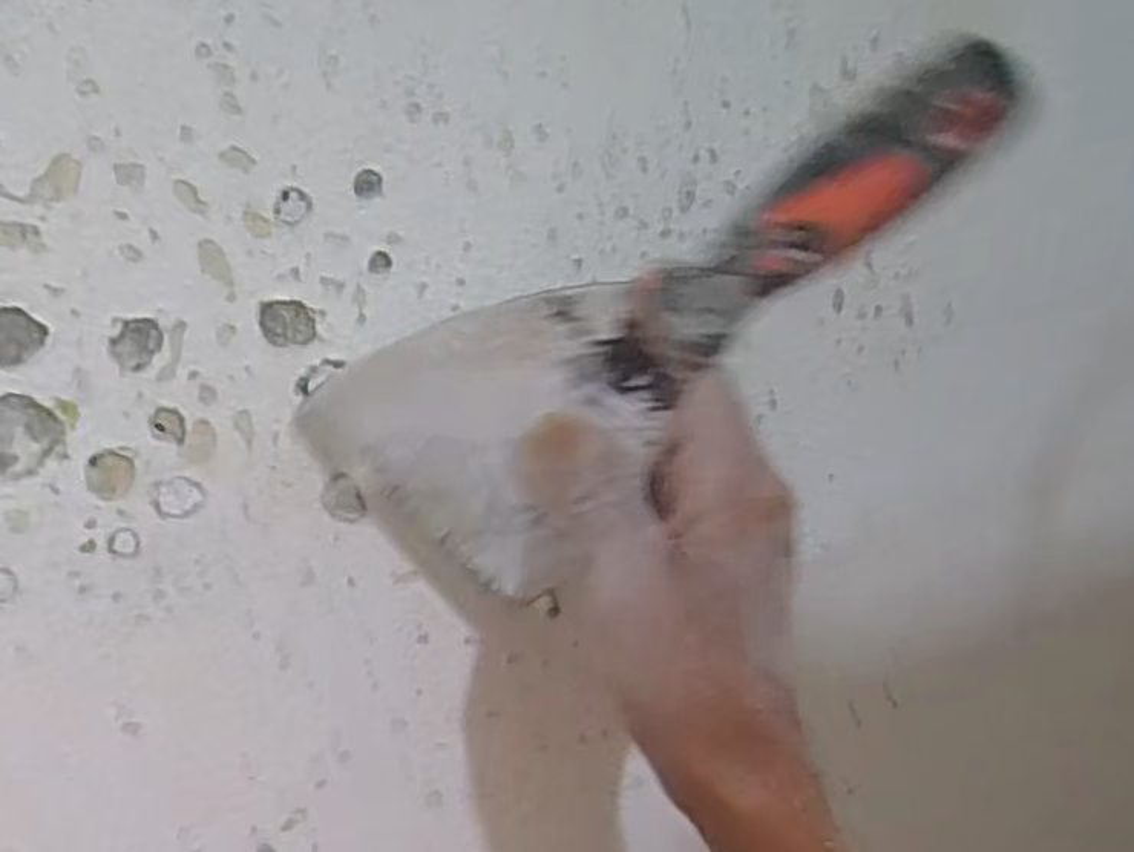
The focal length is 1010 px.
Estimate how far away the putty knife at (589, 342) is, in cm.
27.6
